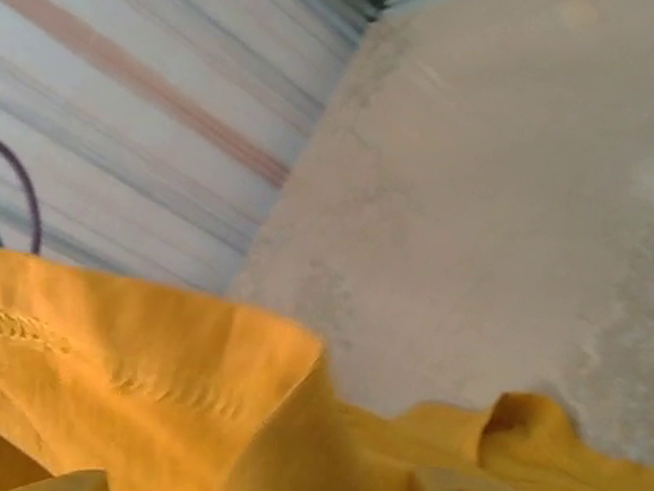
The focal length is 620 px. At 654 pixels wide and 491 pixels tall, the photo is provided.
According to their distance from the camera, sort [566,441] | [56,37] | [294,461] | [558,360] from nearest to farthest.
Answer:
[294,461]
[566,441]
[558,360]
[56,37]

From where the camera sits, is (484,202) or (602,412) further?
(484,202)

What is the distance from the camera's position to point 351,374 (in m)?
0.53

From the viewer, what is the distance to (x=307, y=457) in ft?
0.29

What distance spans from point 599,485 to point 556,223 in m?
0.18

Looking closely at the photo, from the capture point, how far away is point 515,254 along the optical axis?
1.528 feet

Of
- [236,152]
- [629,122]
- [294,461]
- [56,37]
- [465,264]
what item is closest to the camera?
[294,461]

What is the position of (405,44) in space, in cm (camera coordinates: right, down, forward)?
(8.9, -23.4, 75.5)

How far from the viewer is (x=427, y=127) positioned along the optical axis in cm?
63.4

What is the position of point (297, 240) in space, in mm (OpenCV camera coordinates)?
(-35, -5, 716)

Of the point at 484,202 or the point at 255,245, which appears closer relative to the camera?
the point at 484,202

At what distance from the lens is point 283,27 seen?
854 millimetres

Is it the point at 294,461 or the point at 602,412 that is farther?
the point at 602,412

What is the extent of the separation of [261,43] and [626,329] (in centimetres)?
62.1

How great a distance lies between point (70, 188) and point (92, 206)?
0.03m

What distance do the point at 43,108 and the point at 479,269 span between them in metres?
0.53

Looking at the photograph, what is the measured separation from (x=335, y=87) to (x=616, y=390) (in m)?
0.65

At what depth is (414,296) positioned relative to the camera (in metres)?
0.52

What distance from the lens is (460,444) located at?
37.7 centimetres

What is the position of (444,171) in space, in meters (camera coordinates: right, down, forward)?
(0.103, -0.066, 0.576)

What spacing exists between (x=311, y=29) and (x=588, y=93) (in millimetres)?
474

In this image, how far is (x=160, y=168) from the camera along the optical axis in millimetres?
791

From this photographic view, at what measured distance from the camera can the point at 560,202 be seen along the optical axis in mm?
462
